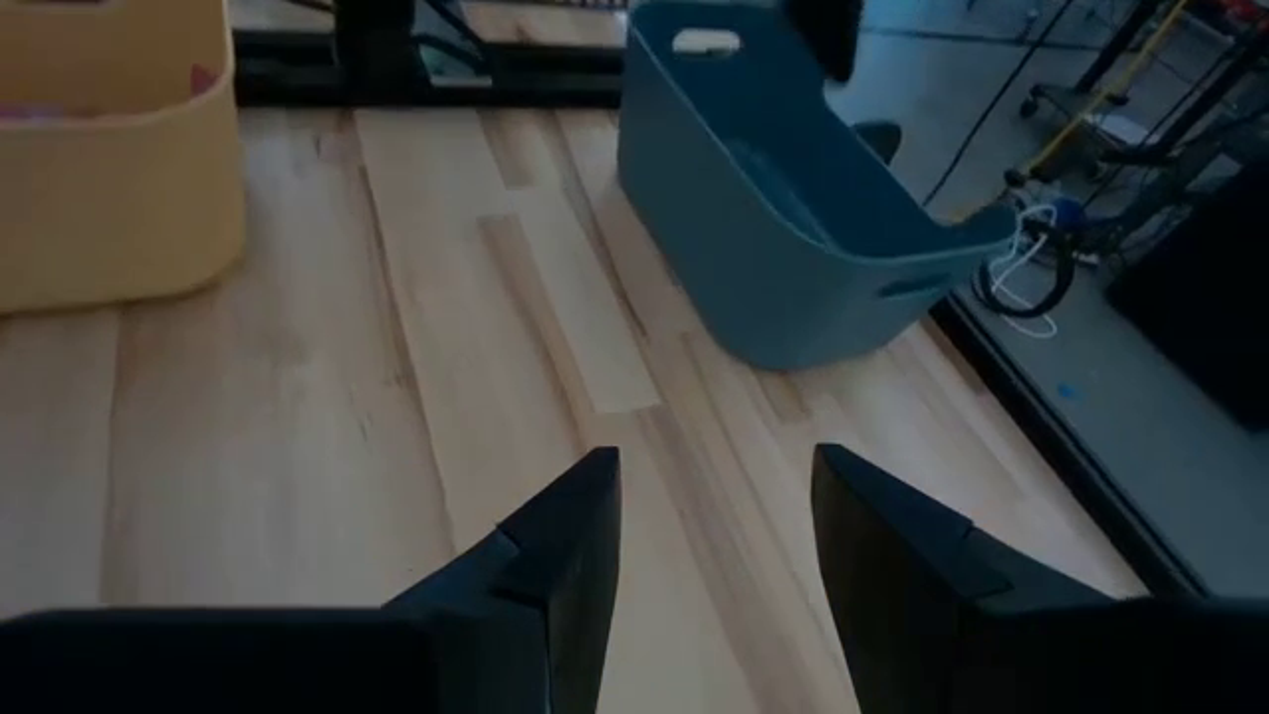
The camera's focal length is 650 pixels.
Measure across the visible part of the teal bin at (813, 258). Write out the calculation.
True span ≈ 25.6 cm
Opposite edges: (624, 71), (916, 320)
Span in the image = √((916 - 624)² + (320 - 71)²) = 384 px
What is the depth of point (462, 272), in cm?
41.3
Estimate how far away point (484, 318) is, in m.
0.396
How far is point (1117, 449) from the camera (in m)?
1.775
